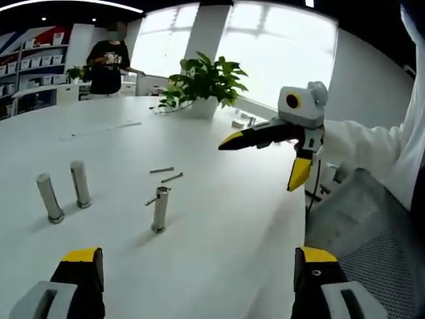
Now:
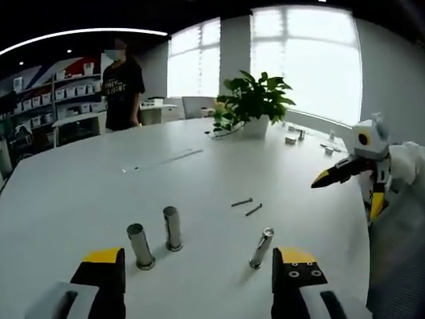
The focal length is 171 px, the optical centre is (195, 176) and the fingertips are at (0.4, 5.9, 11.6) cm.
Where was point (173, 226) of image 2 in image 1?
[79, 182]
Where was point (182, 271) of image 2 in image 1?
[87, 227]
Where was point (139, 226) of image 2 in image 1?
[46, 176]
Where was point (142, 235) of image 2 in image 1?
[49, 185]
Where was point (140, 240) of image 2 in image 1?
[47, 189]
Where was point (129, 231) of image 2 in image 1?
[37, 181]
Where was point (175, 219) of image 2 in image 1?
[81, 174]
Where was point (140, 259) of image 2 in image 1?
[50, 213]
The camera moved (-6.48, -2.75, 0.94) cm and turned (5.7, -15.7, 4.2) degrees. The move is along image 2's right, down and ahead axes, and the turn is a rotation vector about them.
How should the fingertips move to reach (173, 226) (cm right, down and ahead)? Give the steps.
Match in image 1: (79, 182)
Lens distortion: too large to triangulate
Depth by eye: about 20.4 cm
Right of the camera: about -2.8 cm
Down from the camera: about 6.2 cm
From the fingertips = (right, down, depth) - fingertips = (-2.8, 6.2, 20.4) - (0.4, 5.9, 11.6) = (-3.2, 0.3, 8.8) cm
Between the fingers? no
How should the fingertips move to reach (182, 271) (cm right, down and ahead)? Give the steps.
Match in image 1: (87, 227)
Lens distortion: too large to triangulate
Depth by eye: about 19.0 cm
Right of the camera: about -1.6 cm
Down from the camera: about 11.8 cm
From the fingertips = (right, down, depth) - fingertips = (-1.6, 11.8, 19.0) - (0.4, 5.9, 11.6) = (-2.0, 5.9, 7.4) cm
Between the fingers? no
